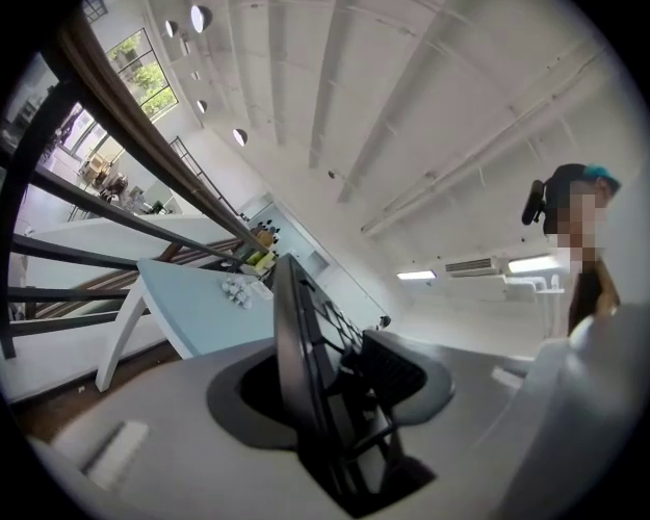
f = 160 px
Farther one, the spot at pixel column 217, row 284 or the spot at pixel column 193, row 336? The spot at pixel column 217, row 284.
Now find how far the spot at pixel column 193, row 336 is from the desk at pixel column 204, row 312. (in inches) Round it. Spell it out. Three inches.
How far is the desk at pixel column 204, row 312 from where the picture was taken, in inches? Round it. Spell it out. Eleven inches.
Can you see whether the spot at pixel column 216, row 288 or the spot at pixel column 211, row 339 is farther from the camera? The spot at pixel column 216, row 288.
